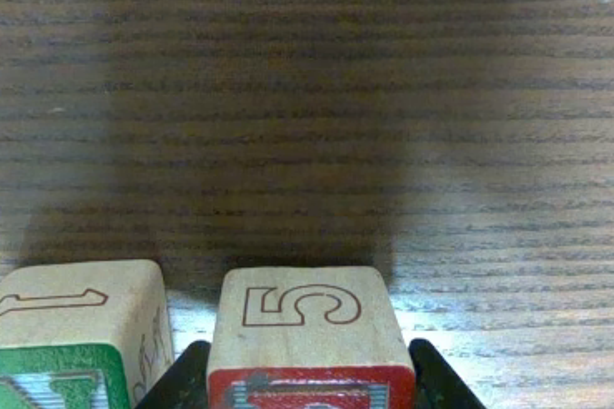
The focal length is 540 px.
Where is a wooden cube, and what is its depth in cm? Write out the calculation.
Pixel: (311, 374)
Edge pixels: (208, 374), (413, 374)
Apparent size = 413 - 208 = 205 px
Physical size ≈ 2.9 cm
Distance = focal length · physical size / apparent size = 540 · 2.9 / 205 = 7.6 cm
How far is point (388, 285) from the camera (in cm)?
11.0
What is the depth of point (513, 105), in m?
0.101
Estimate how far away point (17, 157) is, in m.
0.100
